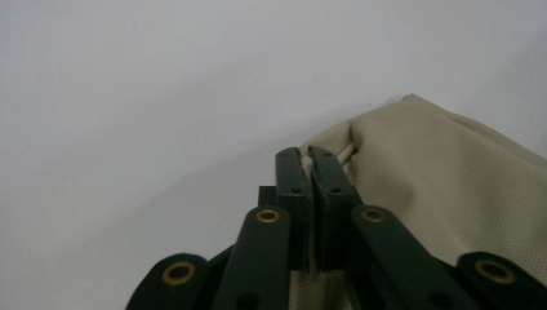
Query: Estimate how far from the lens the spot at pixel (x=506, y=14) is.
Result: 24 centimetres.
Query: does the spot at pixel (x=523, y=97) sit closer to the lens than the cloth seen at (x=444, y=169) does
Result: Nope.
Query: Say which is nearer to the lens: the spot at pixel (x=182, y=26) or the spot at pixel (x=45, y=98).
Result: The spot at pixel (x=45, y=98).
